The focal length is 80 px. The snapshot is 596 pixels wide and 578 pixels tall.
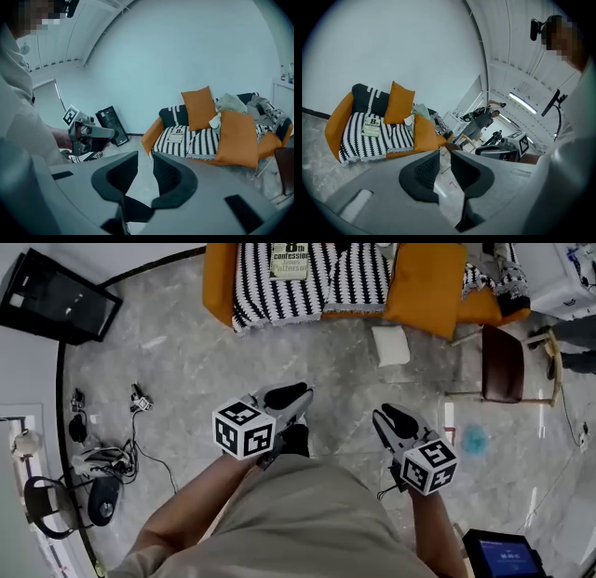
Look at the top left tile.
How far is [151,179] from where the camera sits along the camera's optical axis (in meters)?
0.898

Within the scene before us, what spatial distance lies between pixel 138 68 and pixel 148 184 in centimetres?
185.2

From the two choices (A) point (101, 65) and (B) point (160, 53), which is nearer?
(B) point (160, 53)

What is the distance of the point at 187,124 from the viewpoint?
1.063 m

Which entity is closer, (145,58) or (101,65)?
(145,58)

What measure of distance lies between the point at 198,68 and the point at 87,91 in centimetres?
275.5

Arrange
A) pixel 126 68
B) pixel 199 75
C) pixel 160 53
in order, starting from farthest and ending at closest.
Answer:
pixel 126 68 → pixel 160 53 → pixel 199 75

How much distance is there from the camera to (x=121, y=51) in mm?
1178

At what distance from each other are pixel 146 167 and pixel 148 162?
97 mm

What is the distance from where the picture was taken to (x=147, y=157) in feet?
4.276

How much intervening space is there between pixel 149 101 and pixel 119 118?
1.165 m

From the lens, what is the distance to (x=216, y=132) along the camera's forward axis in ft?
2.176

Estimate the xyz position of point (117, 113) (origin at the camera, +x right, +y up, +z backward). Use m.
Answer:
(-0.832, 0.119, -2.050)

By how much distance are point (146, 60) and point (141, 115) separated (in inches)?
42.69

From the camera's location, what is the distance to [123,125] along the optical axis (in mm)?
2175

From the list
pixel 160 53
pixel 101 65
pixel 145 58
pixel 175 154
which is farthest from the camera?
pixel 101 65

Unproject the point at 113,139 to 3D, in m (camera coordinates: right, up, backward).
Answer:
(-0.880, -0.586, -1.854)

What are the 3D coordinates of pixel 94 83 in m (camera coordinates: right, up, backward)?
(-1.706, 1.106, -2.039)

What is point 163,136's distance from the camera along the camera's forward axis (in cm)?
104.4

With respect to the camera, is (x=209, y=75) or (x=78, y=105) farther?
(x=78, y=105)

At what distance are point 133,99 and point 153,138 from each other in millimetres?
935

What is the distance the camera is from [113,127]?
6.000ft

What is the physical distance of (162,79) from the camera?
1088 millimetres
